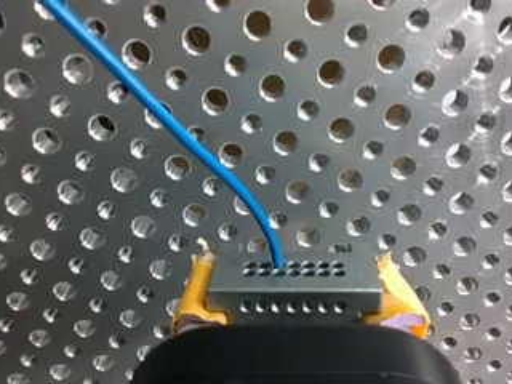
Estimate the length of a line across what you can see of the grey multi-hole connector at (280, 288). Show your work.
True size ≈ 3.9 cm
Edges: (208, 288), (381, 288)
Apparent size = 381 − 208 = 173 px
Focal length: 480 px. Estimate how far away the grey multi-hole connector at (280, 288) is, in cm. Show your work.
Distance from the camera = focal length × true size ÷ apparent size = 480 × 3.9 ÷ 173 = 10.8 cm
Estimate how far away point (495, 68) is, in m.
0.164
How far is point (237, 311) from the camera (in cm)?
11.1
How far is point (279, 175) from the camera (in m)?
0.177
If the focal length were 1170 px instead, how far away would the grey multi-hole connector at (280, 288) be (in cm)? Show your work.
Distance from the camera = focal length × true size ÷ apparent size = 1170 × 3.9 ÷ 173 = 26.4 cm
